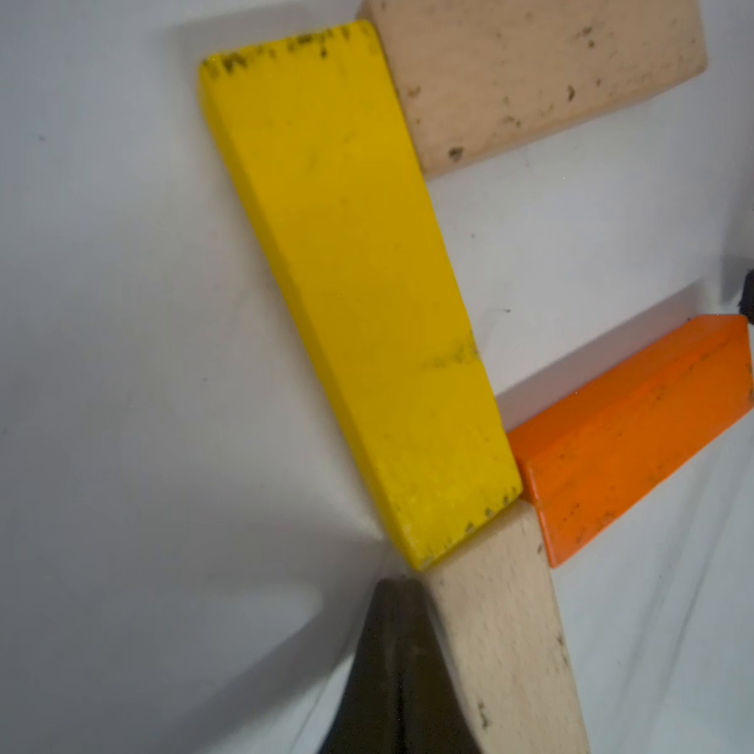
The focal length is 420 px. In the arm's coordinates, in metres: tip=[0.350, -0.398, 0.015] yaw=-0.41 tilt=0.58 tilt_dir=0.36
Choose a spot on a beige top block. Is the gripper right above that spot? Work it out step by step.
Beige top block: at (537, 79)
Going straight down, the gripper lands at: (394, 601)
Offset right in the picture ≈ 0.023 m
Offset up in the picture ≈ 0.104 m
Picture right, in the arm's axes = (cos(yaw), sin(yaw)) = (cos(-0.41), sin(-0.41)) = (0.917, -0.399)
Picture up, in the arm's axes = (-sin(yaw), cos(yaw)) = (0.399, 0.917)
Move = offset right * picture right + offset up * picture up = 0.023 * (0.917, -0.399) + 0.104 * (0.399, 0.917) = (0.063, 0.086) m
Goal = tip + move = (0.350, -0.398) + (0.063, 0.086) = (0.413, -0.312) m
Length of the move = sqrt(0.063^2 + 0.086^2) = 0.107 m
Lined up (within 0.02 m)? 0.107 >= 0.02, so no
